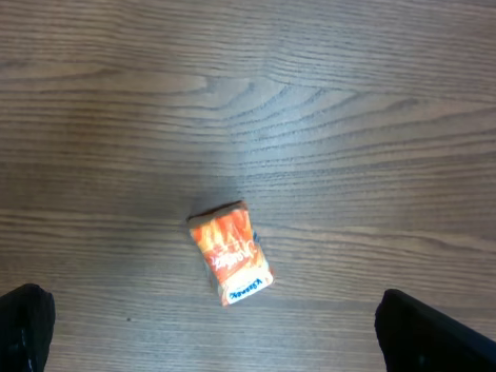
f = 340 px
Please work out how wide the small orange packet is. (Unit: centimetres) 4.5 centimetres
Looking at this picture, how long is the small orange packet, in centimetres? 7.7 centimetres
